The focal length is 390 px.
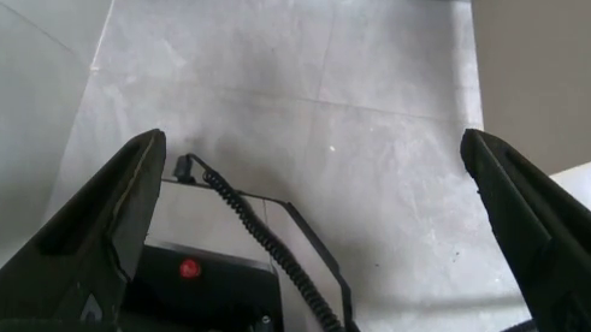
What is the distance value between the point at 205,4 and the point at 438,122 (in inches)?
23.16

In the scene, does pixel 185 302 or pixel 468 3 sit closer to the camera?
pixel 185 302

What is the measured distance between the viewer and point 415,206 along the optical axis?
765 mm

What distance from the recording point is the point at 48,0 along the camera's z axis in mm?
767

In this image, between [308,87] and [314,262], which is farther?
[308,87]

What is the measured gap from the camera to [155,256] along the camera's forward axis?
57.8 centimetres

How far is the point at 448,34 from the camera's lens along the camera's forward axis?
0.817 metres

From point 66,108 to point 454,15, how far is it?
87.4 cm

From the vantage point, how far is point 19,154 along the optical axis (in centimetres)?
78.6

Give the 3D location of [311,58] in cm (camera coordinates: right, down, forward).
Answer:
(3.3, -23.3, 85.0)

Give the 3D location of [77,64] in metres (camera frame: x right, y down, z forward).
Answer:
(-0.496, -0.231, 0.878)

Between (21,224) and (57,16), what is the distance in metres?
0.445

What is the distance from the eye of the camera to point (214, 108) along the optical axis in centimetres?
86.0

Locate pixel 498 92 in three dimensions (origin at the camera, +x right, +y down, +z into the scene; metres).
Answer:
(0.295, -0.108, 0.575)

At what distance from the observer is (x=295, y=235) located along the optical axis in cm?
55.3

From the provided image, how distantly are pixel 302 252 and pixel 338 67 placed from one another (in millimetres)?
445

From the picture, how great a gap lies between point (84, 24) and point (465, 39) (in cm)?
83.1

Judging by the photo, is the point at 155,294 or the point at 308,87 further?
the point at 308,87

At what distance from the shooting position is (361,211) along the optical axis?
30.63 inches

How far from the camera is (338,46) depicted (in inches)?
33.30

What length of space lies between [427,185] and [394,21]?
0.359 m
